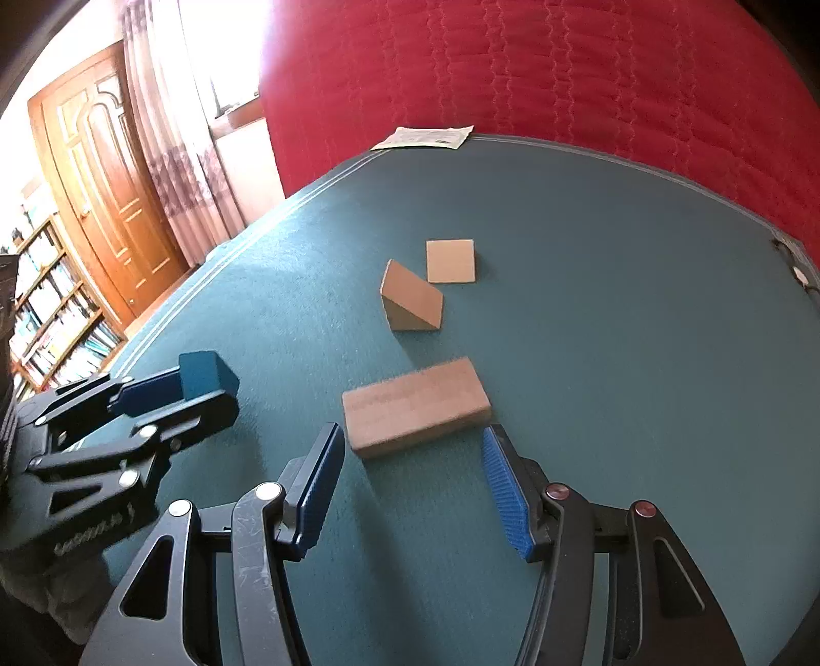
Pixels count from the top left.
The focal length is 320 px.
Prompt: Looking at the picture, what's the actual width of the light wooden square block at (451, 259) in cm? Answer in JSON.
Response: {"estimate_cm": 3.0}

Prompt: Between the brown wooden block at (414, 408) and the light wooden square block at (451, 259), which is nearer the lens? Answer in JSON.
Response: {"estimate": "brown wooden block"}

